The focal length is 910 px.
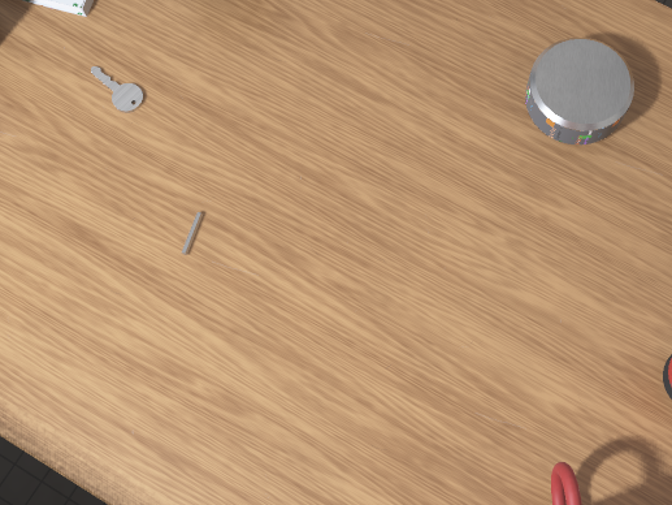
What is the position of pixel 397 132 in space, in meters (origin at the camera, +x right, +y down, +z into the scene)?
(0.052, -0.101, 0.762)

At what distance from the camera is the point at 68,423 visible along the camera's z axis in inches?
27.58

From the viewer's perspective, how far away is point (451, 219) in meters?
0.734

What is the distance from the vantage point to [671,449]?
0.665 metres

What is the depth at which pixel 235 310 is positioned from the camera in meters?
0.721

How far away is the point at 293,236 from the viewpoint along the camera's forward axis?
29.05 inches

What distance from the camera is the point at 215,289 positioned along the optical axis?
0.728m

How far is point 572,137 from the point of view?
2.402ft

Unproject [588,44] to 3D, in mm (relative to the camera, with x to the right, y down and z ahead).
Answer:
(207, -170, 738)

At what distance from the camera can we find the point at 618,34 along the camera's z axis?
77.9 centimetres

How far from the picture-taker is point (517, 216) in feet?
2.401

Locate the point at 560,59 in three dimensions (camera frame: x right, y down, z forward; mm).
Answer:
(184, -158, 736)
